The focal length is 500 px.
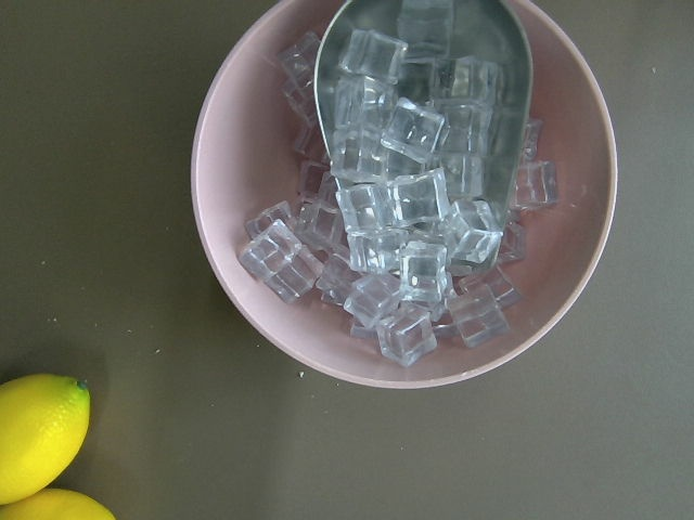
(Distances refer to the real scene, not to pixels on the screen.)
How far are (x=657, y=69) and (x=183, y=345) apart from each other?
0.365 m

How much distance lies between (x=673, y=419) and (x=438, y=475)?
164 mm

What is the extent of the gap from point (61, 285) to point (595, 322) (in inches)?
14.28

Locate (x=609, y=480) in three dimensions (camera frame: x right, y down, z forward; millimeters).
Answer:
(179, 152, 341)

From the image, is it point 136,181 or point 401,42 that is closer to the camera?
point 401,42

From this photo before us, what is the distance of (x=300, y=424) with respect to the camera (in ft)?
1.126

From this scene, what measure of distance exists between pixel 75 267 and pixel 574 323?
1.113 ft

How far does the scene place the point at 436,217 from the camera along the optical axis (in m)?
0.241

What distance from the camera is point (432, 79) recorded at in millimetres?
246

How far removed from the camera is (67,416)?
30.7cm

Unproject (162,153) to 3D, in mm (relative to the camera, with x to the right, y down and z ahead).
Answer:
(-125, -71, 336)

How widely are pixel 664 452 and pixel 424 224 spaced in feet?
0.815

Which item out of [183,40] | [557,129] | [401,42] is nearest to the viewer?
[401,42]

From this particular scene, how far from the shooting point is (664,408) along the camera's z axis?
33.8 cm

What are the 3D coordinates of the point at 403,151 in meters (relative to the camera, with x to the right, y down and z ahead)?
(0.027, -0.052, 0.244)

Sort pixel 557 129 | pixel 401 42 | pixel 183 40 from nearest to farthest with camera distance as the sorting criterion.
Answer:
1. pixel 401 42
2. pixel 557 129
3. pixel 183 40

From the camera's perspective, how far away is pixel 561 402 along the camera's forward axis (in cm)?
33.9

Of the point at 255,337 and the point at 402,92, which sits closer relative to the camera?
the point at 402,92

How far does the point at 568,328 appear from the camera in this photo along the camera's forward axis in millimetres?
337

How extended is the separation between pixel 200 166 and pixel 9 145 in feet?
0.618

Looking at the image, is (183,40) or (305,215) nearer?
(305,215)

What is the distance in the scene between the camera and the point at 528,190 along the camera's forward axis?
0.916ft

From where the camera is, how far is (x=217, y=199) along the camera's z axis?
0.839ft
